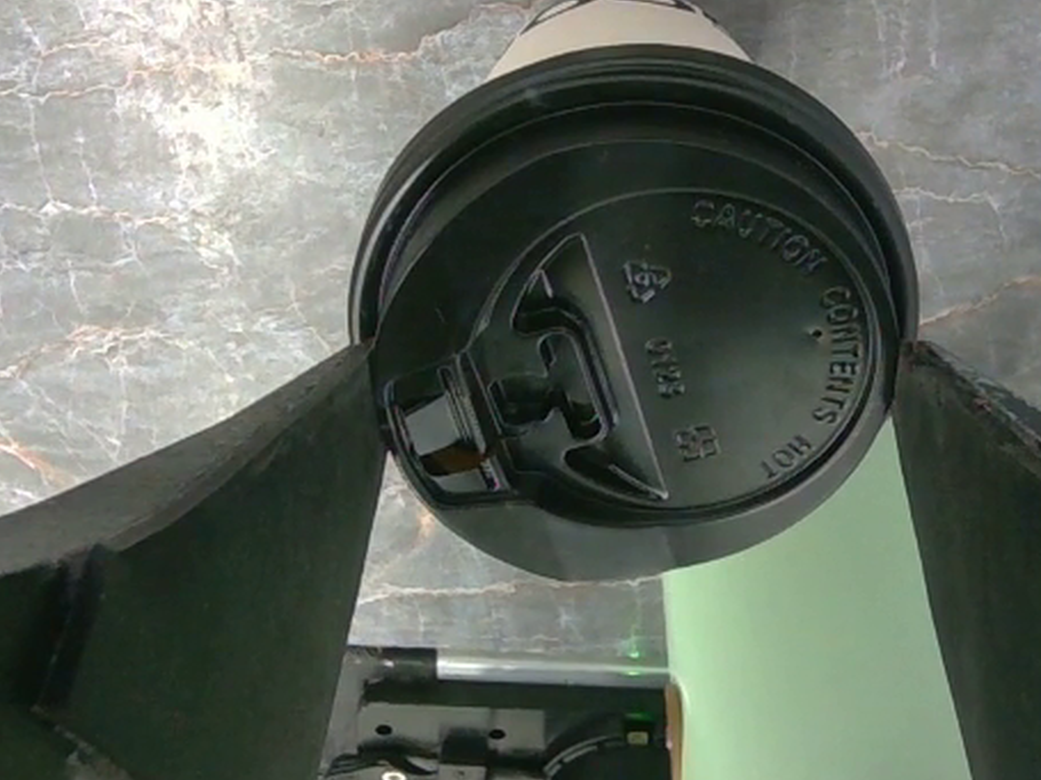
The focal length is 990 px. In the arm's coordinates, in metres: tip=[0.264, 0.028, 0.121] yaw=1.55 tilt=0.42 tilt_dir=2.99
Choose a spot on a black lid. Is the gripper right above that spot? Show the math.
Black lid: pixel (637, 284)
Spot straight below the gripper: (638, 363)
Offset right in the picture ≈ 0.000 m
Offset up in the picture ≈ 0.017 m
Picture right, in the arm's axes = (cos(yaw), sin(yaw)) = (cos(1.55), sin(1.55)) = (0.021, 1.000)
Picture up, in the arm's axes = (-sin(yaw), cos(yaw)) = (-1.000, 0.021)
Move = offset right · picture right + offset up · picture up = 0.000 · (0.021, 1.000) + 0.017 · (-1.000, 0.021) = (-0.017, 0.000) m
Goal = tip + move = (0.264, 0.028) + (-0.017, 0.000) = (0.247, 0.028) m
Length of the move = √((-0.017)² + 0.000²) = 0.017 m
Lined up (within 0.02 m)? 0.017 < 0.02, so yes
